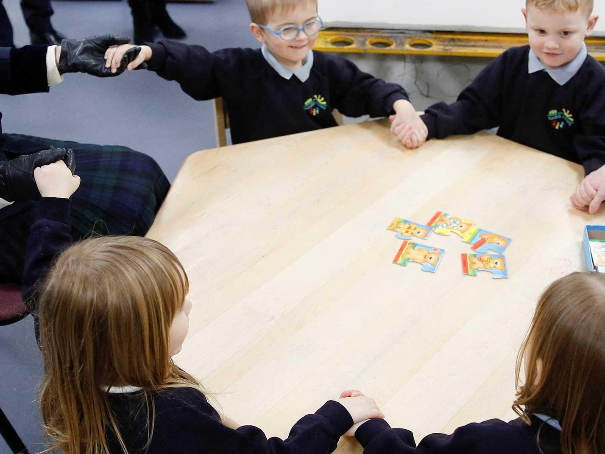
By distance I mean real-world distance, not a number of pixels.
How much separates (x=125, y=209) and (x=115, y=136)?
150 centimetres

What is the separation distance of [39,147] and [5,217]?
1.02 ft

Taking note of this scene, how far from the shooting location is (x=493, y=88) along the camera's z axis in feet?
7.04

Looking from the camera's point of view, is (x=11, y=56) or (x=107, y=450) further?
(x=11, y=56)

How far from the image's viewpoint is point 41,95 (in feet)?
12.1

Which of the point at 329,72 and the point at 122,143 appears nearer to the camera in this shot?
the point at 329,72

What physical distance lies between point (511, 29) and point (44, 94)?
2.10 metres

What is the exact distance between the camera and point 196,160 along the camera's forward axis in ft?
6.32

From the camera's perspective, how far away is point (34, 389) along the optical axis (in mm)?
2281

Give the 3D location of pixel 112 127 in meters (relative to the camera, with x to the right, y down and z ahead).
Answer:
(-0.81, -0.43, 3.46)

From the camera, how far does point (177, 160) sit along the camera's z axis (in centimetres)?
324

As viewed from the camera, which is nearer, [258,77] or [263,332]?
[263,332]

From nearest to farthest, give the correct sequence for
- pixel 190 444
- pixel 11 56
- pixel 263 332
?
pixel 190 444 < pixel 263 332 < pixel 11 56

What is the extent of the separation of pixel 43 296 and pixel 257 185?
0.72 meters

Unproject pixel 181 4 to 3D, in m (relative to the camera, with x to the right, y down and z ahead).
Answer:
(-0.70, -1.30, 4.65)

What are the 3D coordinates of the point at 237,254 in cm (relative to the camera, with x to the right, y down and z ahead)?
(-13, 5, 163)

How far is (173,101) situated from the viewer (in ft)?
12.0

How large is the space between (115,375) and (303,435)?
29 cm

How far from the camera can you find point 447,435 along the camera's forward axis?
48.1 inches

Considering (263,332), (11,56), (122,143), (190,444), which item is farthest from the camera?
(122,143)

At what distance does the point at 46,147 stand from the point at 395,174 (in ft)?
2.92

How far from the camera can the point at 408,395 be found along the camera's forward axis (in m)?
1.32

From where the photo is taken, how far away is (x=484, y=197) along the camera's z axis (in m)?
1.79
